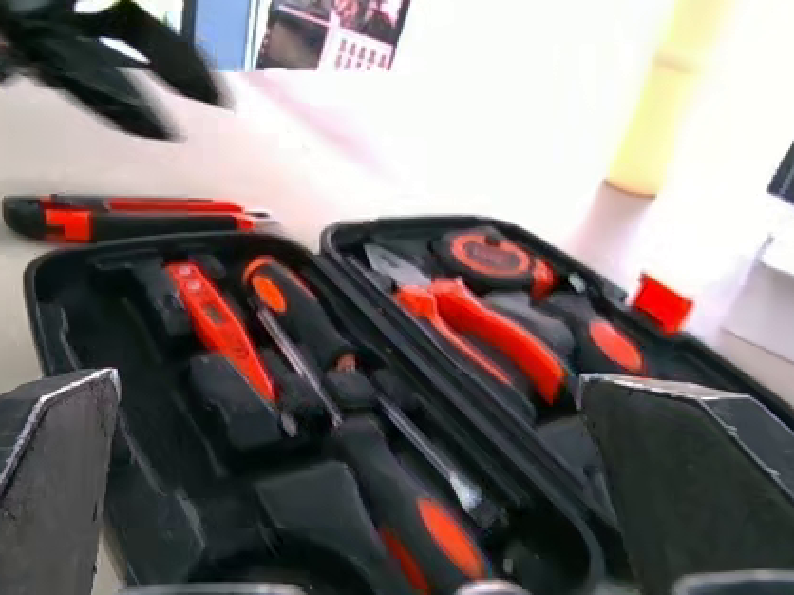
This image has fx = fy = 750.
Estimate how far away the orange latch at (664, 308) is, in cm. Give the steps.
Actual size ≈ 2.8 cm
Edges: (636, 292), (685, 320)
Apparent size = √((685 - 636)² + (320 - 292)²) = 56 px
Distance = focal length · actual size / apparent size = 750 · 2.8 / 56 = 37.5 cm
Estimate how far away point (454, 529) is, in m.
0.239
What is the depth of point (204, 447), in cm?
27.4
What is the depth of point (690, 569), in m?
0.076
